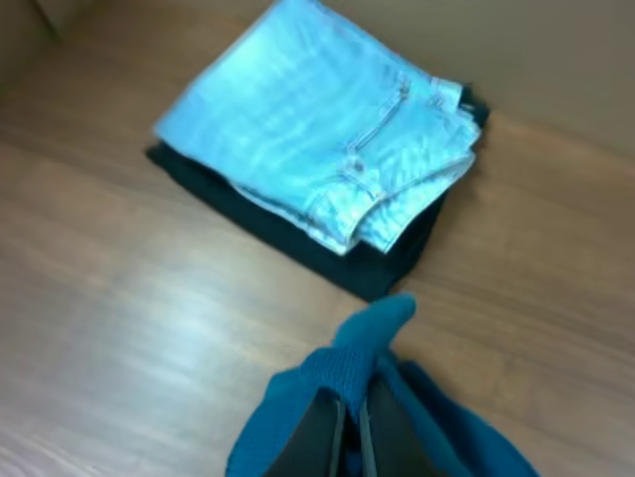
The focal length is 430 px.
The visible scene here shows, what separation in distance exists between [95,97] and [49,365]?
310 mm

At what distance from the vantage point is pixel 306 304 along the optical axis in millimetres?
413

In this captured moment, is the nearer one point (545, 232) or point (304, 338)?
point (304, 338)

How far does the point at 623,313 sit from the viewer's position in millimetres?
394

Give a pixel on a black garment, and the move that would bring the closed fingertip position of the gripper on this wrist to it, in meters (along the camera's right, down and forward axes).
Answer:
[376, 270], offset (0.047, -0.004, 0.298)

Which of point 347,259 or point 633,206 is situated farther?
point 633,206

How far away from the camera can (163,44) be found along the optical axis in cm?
56.8

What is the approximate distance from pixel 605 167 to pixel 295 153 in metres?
0.359

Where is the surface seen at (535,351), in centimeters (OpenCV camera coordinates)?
(20.4, 10.6, 38.3)

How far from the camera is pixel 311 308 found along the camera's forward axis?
0.410 meters

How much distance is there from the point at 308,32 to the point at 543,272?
35.2 centimetres

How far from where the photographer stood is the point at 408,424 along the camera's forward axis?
2.65 inches

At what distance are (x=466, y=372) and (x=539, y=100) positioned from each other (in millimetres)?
314

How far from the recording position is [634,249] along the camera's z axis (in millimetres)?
422

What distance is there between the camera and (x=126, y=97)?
531 mm

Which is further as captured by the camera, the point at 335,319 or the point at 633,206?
the point at 633,206

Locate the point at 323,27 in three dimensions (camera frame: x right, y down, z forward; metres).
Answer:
(0.007, -0.227, 0.462)

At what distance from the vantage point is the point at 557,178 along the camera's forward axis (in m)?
0.462
